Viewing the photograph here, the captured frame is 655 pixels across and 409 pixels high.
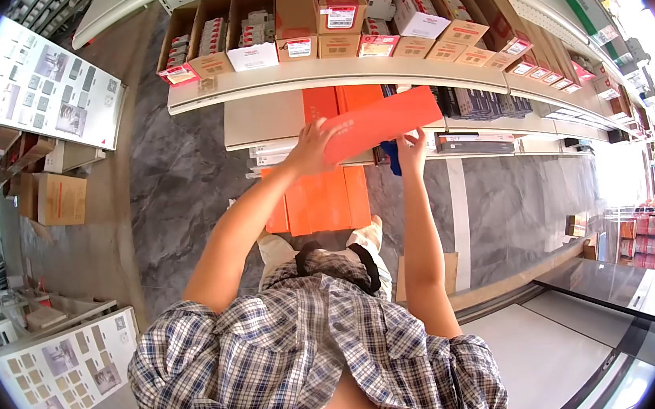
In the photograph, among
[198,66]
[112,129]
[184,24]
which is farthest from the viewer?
[112,129]

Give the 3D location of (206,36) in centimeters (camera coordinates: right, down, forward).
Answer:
(-26.4, -36.7, 38.9)

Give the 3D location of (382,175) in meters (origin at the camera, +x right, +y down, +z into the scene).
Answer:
(0.327, -0.174, 1.419)

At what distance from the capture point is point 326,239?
1.456 metres

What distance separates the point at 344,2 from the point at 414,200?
0.397m

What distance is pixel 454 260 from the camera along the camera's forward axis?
1.501 meters

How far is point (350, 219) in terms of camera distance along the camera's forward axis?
1.247m

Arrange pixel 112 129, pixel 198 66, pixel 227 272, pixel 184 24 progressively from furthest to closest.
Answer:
pixel 112 129 > pixel 184 24 > pixel 198 66 > pixel 227 272

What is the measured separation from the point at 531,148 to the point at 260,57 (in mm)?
2003

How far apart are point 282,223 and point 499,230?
5.216 feet

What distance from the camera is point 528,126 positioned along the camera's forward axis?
3.861 feet

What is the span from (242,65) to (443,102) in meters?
0.786

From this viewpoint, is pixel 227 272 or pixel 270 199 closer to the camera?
pixel 227 272

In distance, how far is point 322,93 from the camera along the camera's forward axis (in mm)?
711

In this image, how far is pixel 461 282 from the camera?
1487 millimetres

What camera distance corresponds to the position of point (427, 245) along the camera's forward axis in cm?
42.5

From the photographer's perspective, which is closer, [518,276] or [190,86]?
[190,86]

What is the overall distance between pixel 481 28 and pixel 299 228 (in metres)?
1.132

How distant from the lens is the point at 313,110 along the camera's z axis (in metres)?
0.700

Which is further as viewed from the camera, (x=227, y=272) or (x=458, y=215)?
(x=458, y=215)

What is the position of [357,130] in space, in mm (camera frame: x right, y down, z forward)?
(70, -172, 546)

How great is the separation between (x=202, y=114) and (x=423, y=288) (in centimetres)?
163.6

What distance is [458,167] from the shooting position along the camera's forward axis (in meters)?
1.480
